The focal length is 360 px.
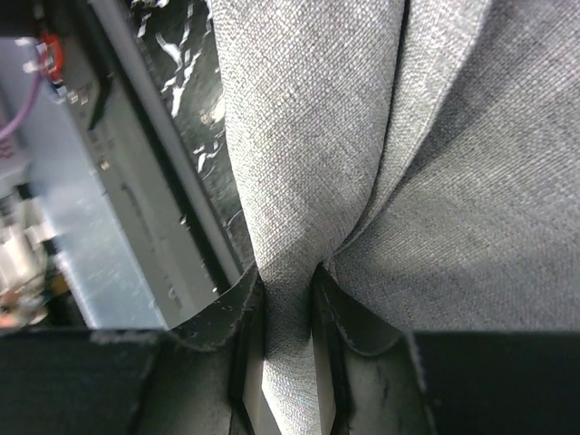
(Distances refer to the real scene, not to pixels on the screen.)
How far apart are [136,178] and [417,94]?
0.731ft

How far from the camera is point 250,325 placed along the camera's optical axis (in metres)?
0.093

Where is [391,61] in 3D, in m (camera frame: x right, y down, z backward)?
(0.027, -0.044, -0.097)

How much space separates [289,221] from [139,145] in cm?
17.4

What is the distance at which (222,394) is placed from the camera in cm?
6.1

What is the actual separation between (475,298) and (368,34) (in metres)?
0.083

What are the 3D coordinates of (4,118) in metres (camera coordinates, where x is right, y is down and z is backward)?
(-0.419, -0.149, -0.508)

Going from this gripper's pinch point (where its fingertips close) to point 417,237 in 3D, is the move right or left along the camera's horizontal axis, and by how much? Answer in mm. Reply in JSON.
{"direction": "right", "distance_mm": 42}

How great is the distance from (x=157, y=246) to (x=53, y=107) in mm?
211

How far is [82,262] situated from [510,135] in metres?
0.554

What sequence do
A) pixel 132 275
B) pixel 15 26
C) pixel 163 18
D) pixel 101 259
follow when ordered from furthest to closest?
pixel 101 259, pixel 132 275, pixel 15 26, pixel 163 18

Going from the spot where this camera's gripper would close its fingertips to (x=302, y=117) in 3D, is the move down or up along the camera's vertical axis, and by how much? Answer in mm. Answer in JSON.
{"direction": "up", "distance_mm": 49}

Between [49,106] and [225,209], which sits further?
[49,106]

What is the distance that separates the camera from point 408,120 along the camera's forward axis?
101mm

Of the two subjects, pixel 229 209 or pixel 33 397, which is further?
pixel 229 209

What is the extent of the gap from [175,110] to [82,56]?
0.335 feet

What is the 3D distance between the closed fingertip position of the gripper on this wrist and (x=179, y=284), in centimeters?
14.6

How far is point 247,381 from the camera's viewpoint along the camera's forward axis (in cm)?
9.0

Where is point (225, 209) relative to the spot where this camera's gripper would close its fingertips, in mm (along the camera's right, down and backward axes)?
(-36, -26, -45)

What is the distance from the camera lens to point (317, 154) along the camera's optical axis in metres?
0.104

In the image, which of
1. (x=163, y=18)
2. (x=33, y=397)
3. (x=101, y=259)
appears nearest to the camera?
(x=33, y=397)

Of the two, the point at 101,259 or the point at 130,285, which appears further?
the point at 101,259

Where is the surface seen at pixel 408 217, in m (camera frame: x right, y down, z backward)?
(0.037, -0.001, -0.114)

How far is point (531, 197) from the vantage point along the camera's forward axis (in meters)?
0.090

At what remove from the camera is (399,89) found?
3.96 inches

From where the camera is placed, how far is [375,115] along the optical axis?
0.102 meters

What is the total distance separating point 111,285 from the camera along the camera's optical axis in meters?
0.423
